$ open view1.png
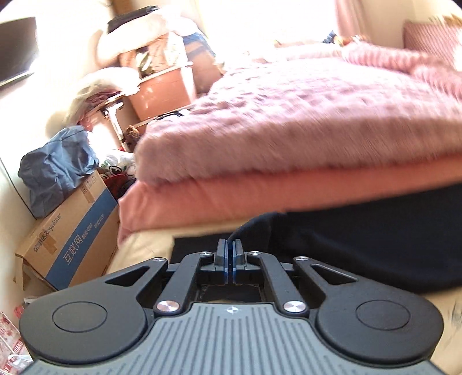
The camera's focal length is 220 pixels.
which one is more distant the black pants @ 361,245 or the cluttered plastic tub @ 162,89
cluttered plastic tub
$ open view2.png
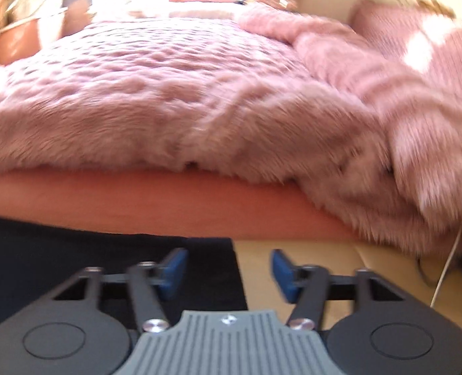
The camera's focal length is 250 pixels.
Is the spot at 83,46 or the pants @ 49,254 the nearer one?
pants @ 49,254
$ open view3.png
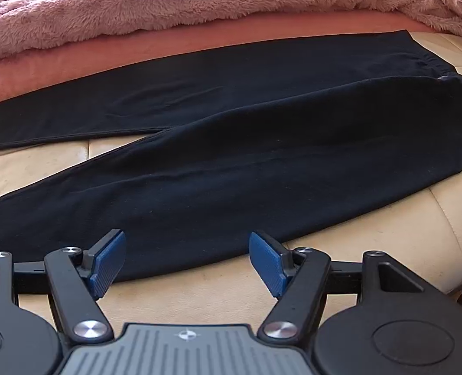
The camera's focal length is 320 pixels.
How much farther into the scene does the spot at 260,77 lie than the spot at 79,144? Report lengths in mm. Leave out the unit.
74
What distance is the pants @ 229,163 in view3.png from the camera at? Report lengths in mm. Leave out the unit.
356
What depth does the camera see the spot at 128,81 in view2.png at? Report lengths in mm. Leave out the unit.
303
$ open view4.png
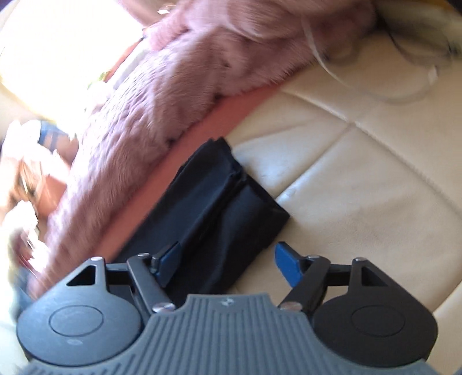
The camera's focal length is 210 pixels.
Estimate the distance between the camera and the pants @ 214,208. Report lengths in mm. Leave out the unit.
187
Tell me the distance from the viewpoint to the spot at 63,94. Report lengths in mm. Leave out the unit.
1567
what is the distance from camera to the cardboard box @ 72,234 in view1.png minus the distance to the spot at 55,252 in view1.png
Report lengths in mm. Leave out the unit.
132
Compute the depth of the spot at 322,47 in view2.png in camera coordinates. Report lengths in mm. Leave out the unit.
510
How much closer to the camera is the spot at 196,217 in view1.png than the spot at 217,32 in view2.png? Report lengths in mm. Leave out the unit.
614
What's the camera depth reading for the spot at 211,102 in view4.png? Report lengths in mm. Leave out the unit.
348
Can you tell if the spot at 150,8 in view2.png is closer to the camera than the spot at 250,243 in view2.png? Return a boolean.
false
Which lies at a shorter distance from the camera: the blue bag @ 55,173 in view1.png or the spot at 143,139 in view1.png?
spot at 143,139 in view1.png
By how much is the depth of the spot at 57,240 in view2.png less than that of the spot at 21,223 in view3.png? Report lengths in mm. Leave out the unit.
91
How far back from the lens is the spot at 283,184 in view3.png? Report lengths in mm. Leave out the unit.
340
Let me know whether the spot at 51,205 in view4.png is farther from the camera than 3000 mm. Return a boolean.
false
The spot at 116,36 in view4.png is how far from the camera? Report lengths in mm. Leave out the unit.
1533
